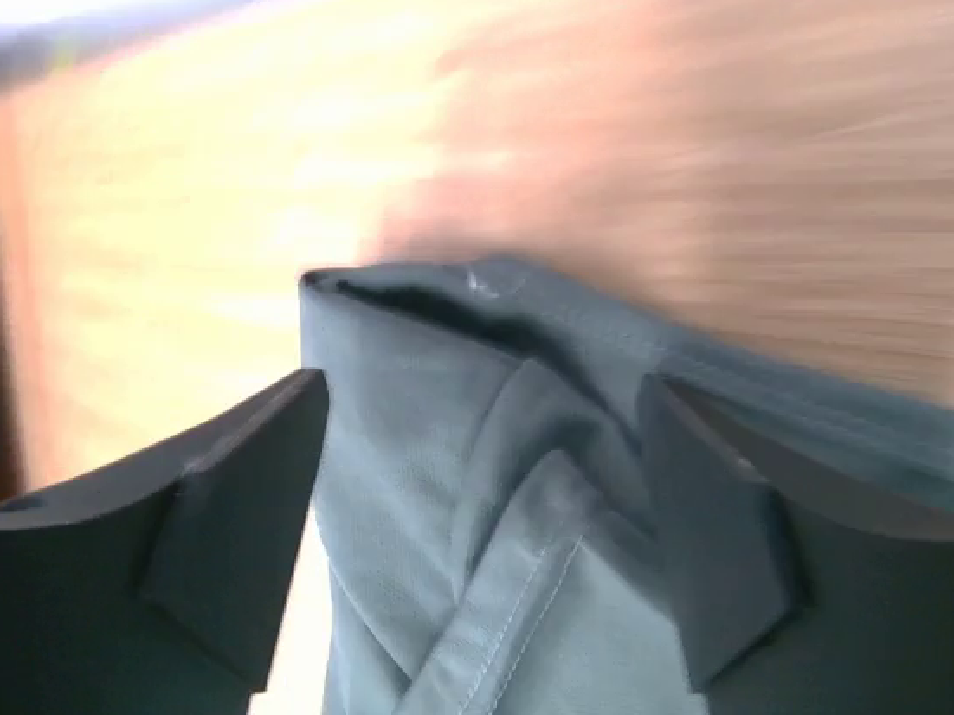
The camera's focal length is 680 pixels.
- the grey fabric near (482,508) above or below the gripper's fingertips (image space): below
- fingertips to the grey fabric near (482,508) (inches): 1.8
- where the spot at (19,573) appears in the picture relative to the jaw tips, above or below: below
